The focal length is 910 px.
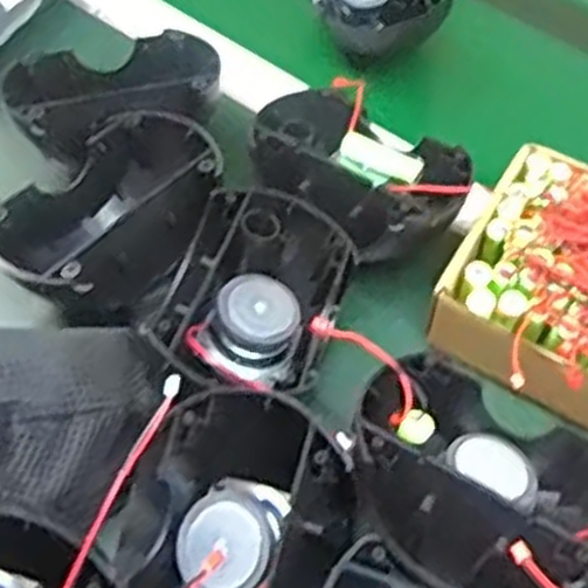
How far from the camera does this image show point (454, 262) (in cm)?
50.4

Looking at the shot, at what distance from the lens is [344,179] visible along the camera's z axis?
526 mm

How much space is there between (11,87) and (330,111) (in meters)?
0.20

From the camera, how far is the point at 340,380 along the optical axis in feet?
1.71

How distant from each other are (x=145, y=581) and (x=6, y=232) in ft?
0.68

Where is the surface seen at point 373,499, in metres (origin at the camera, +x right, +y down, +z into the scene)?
(0.036, 0.090, 0.418)

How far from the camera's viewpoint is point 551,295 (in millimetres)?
491

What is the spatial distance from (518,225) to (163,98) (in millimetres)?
229

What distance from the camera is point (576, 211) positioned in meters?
0.50

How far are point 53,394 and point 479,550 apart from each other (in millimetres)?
205

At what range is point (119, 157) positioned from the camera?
0.56 m

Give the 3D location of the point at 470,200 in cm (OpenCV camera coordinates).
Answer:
(10.5, -5.6, 53.0)

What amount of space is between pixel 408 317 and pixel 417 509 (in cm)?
14.6

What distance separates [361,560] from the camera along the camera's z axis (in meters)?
0.39

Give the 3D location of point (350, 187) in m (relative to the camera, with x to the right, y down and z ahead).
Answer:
(0.033, -0.063, 0.527)

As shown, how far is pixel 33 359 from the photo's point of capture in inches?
17.38

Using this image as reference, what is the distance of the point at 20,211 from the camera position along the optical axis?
52.0cm
